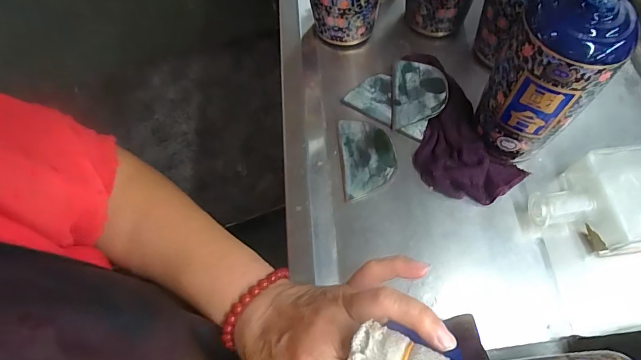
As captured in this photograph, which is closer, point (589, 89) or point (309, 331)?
point (309, 331)

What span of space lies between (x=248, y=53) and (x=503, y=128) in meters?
1.013

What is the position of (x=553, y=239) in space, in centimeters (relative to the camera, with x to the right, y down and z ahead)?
(23.2, 5.9, 37.0)

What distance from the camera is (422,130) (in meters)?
0.409

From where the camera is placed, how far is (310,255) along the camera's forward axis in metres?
0.363

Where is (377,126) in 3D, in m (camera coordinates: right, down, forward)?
(0.062, -0.057, 0.411)

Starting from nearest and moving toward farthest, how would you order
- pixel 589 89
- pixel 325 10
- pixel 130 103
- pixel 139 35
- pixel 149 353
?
pixel 149 353, pixel 589 89, pixel 325 10, pixel 130 103, pixel 139 35

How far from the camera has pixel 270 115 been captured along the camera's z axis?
113.5 cm

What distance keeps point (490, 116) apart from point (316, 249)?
0.667ft

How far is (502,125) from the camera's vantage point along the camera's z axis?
34.3 centimetres

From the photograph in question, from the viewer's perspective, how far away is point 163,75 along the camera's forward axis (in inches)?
48.58

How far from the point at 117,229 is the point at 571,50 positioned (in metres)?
0.363

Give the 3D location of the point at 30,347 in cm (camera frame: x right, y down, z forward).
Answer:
(-12.2, 7.0, 18.5)

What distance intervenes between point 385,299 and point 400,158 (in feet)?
0.636

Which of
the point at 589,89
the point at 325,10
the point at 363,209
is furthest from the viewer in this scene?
the point at 325,10

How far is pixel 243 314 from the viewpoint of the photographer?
283 mm

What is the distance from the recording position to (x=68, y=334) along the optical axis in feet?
0.657

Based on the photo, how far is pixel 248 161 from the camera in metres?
1.106

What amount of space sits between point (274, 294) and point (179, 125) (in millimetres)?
978

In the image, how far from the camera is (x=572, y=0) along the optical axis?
253mm

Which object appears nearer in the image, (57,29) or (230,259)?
(230,259)

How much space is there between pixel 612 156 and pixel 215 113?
3.432ft

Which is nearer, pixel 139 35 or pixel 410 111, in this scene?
pixel 410 111
